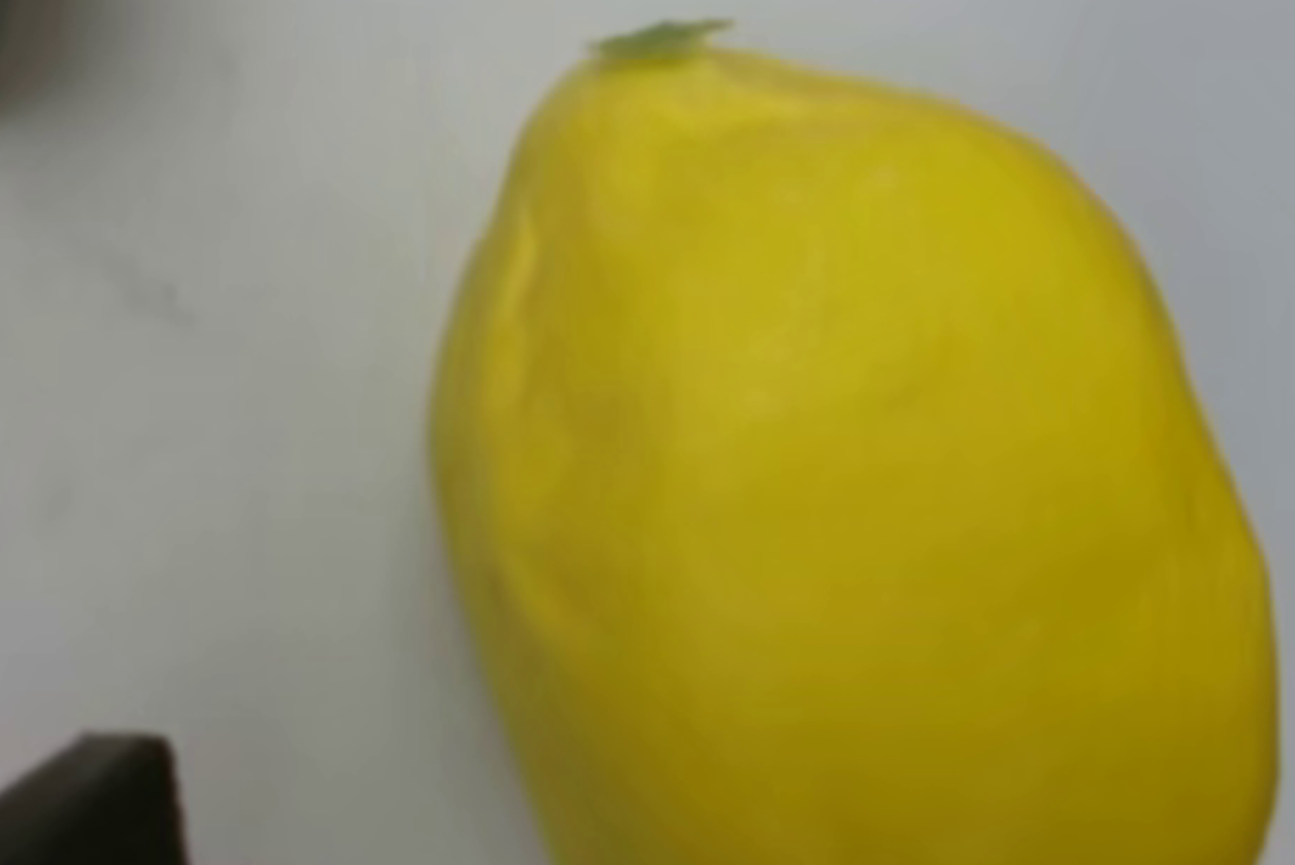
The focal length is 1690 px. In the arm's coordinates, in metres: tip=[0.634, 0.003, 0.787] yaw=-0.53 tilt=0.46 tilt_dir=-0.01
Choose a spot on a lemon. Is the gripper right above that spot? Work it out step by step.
Lemon: at (848, 562)
Where the gripper would land: (846, 821)
Error right in the picture ~ 0.000 m
Error up in the picture ~ 0.020 m
Picture right, in the arm's axes = (cos(yaw), sin(yaw)) = (cos(-0.53), sin(-0.53)) = (0.863, -0.506)
Picture up, in the arm's axes = (-sin(yaw), cos(yaw)) = (0.506, 0.863)
Move = error right * picture right + error up * picture up = 0.000 * (0.863, -0.506) + 0.020 * (0.506, 0.863) = (0.010, 0.017) m
New position = tip + move = (0.634, 0.003) + (0.010, 0.017) = (0.644, 0.020) m
Distance to move = sqrt(0.010**2 + 0.017**2) = 0.01972 m
Lined up (within 0.02 m)? 0.01972 < 0.02, so yes
